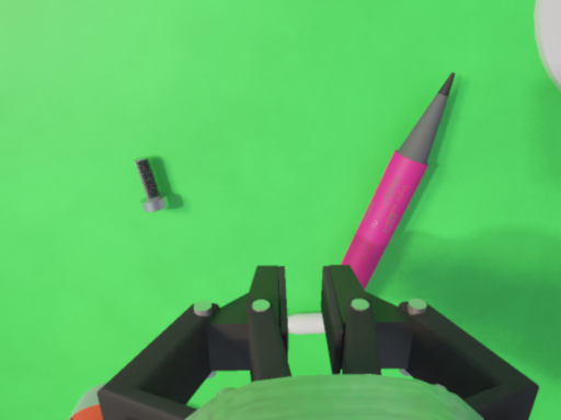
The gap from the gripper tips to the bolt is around 8.0 centimetres.
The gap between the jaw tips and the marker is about 6.0 centimetres.
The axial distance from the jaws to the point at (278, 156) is 5.9 centimetres.
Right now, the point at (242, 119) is 7.5 centimetres from the gripper tips.
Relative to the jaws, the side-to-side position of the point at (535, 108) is 9.6 centimetres to the right.
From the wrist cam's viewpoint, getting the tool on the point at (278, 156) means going up.
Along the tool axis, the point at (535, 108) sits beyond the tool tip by 5.7 centimetres.
